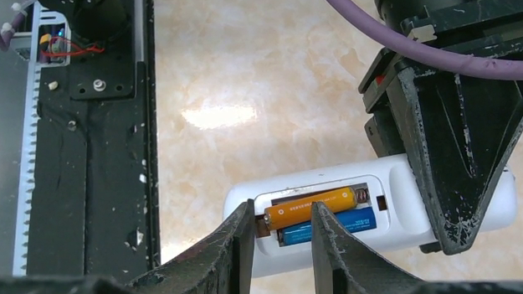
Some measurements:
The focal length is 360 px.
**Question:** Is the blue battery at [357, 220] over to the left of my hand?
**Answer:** no

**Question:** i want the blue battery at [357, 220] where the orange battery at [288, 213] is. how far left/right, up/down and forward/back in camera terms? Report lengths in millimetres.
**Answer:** 31 mm left, then 4 mm up, then 5 mm back

